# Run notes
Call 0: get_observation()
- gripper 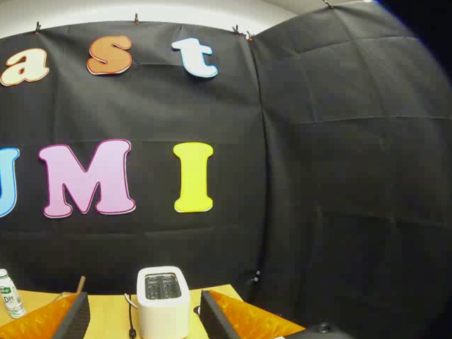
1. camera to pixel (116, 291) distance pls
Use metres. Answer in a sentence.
It's about 0.753 m away.
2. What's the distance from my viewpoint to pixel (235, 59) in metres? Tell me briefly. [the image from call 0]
Looks like 1.217 m.
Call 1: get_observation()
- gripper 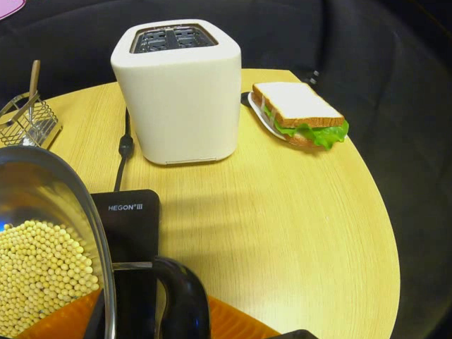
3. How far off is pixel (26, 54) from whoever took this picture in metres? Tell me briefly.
Somewhere near 0.379 m.
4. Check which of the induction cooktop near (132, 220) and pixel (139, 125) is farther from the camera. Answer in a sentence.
Pixel (139, 125) lies farther out.
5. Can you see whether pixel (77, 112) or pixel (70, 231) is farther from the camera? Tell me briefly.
Pixel (77, 112).
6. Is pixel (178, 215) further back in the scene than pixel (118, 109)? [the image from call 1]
No.
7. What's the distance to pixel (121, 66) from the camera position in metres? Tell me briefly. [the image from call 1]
Maybe 0.168 m.
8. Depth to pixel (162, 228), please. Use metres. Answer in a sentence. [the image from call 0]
It's about 0.878 m away.
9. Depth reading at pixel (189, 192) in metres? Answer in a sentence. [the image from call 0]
I'd say 0.946 m.
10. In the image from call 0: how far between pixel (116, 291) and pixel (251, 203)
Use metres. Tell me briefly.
Just about 0.782 m.
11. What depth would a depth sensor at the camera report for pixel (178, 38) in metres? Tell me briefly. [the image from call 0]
Somewhere near 1.082 m.
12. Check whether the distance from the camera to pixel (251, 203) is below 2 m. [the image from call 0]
Yes.
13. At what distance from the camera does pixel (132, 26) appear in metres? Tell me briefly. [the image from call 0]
About 0.972 m from the camera.
